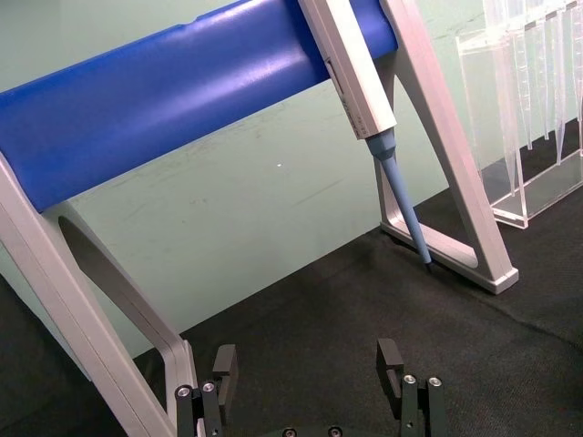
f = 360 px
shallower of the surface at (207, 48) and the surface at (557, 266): the surface at (207, 48)
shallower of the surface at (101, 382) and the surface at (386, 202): the surface at (101, 382)
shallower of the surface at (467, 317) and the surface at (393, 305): the surface at (467, 317)
